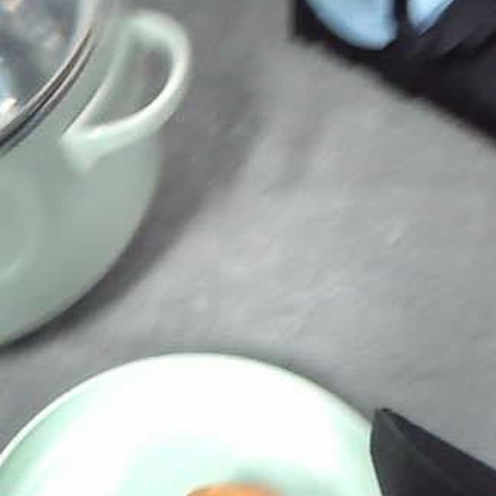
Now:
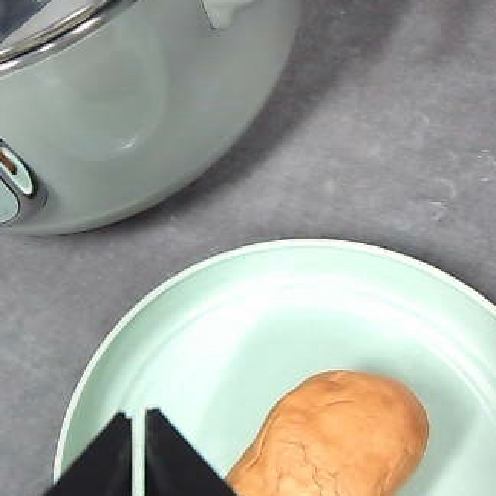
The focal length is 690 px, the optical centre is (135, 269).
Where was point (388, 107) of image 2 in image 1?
[247, 230]
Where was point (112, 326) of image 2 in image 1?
[0, 452]
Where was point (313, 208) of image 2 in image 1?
[187, 324]
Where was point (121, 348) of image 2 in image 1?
[9, 475]
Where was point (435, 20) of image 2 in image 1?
[281, 153]
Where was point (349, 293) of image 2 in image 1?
[224, 404]
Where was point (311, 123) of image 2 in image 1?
[181, 245]
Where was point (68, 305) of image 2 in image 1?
out of view
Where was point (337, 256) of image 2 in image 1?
[210, 370]
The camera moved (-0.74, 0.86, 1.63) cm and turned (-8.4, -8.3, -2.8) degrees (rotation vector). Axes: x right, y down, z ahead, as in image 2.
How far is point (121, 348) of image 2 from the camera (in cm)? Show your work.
In image 1: (9, 475)
Lens distortion: small
Corrected for the turn = (9, 475) rotated by (8.4, 8.3, 2.8) degrees = (106, 363)
Parallax in x = 106 − 121 = -15 px
Pixels from centre = 106 − 135 = -29 px
Depth = (focal length × move right − pixels from centre × move ahead) ÷ parallax = (690 × (-0.74) − (-29) × 1.63) ÷ (-15) = (-510.6 − (-47.27)) ÷ (-15) = -463.33 ÷ (-15) = 30.9 cm
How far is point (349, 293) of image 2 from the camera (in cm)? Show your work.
In image 1: (224, 404)
Lens distortion: small
Corrected for the turn = (224, 404) rotated by (8.4, 8.3, 2.8) degrees = (321, 310)
Parallax in x = 321 − 349 = -28 px
Pixels from centre = 321 − 135 = 186 px
Depth = (focal length × move right − pixels from centre × move ahead) ÷ parallax = (690 × (-0.74) − 186 × 1.63) ÷ (-28) = (-510.6 − 303.18) ÷ (-28) = -813.78 ÷ (-28) = 29.1 cm
